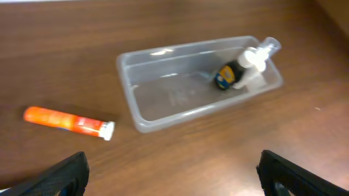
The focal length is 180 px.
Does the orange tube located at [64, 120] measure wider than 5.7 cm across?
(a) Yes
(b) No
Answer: b
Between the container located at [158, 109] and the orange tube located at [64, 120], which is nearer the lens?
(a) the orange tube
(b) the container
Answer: a
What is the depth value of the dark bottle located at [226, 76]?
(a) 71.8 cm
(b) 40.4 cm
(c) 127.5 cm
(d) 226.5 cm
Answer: b
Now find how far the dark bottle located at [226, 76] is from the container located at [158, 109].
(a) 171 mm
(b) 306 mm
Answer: a
